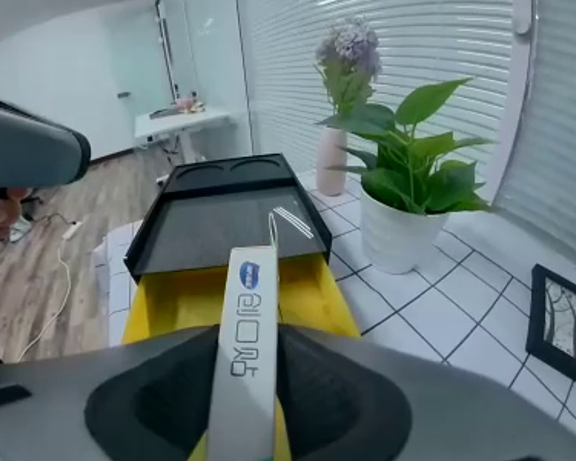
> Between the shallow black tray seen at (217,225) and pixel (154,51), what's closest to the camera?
shallow black tray seen at (217,225)
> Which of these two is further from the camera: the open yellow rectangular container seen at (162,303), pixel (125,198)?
pixel (125,198)
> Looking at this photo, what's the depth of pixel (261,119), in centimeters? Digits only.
107.2
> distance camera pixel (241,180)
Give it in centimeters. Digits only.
33.1
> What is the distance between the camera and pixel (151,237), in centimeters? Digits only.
24.6
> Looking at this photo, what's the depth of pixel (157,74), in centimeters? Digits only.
286.9
